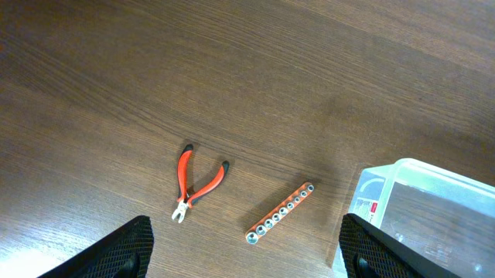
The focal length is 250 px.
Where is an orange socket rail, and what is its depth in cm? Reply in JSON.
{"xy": [274, 217], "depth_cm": 36.2}
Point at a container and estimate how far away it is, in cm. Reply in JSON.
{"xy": [427, 205], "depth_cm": 37.7}
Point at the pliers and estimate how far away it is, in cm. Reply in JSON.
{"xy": [186, 201], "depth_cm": 35.8}
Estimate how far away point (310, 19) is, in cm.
41.0
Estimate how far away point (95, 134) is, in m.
0.371
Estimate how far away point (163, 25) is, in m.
0.398
